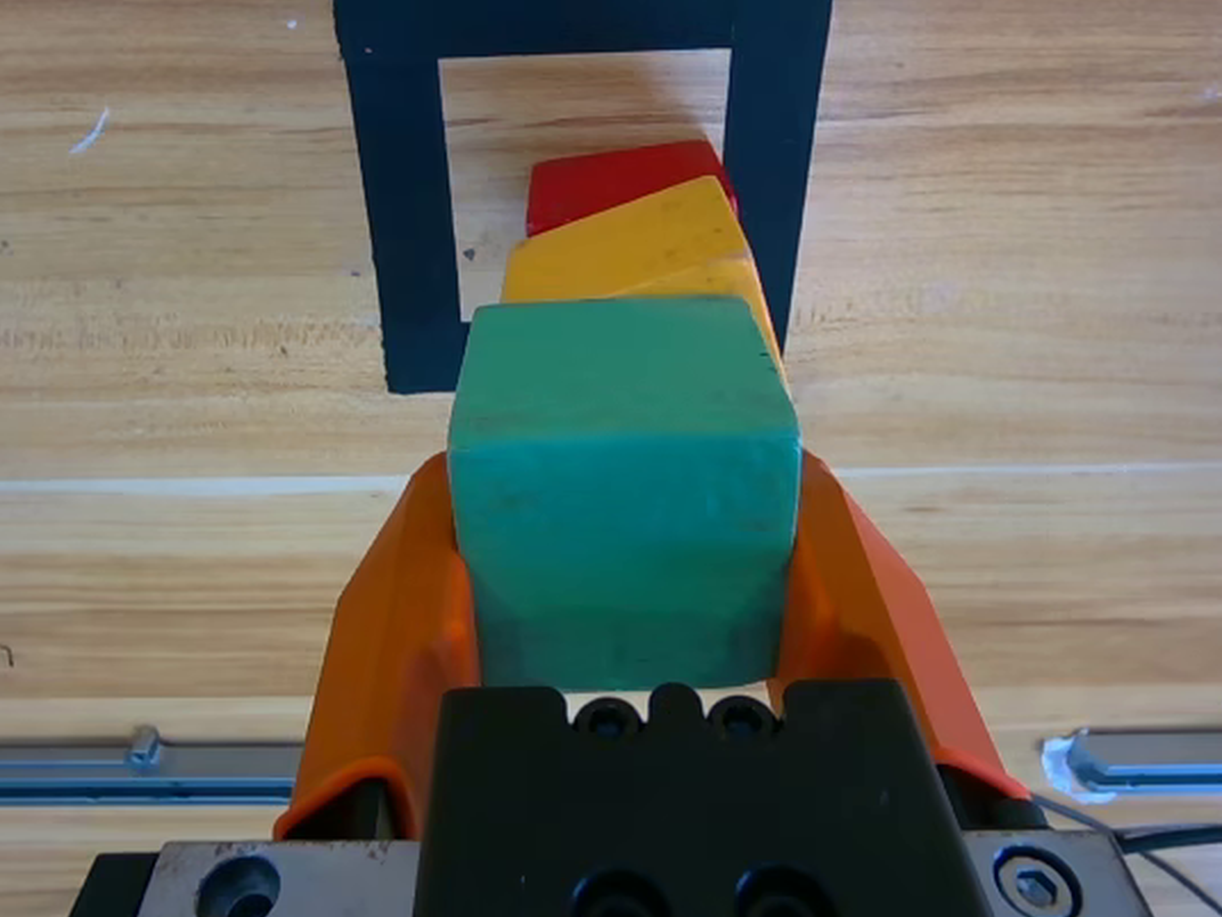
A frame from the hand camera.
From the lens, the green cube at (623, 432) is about 10.2 centimetres away.
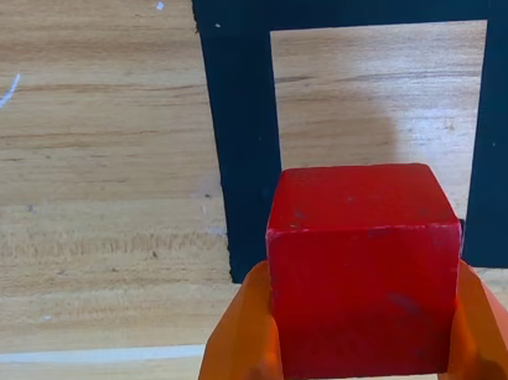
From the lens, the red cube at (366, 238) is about 10.0 centimetres away.
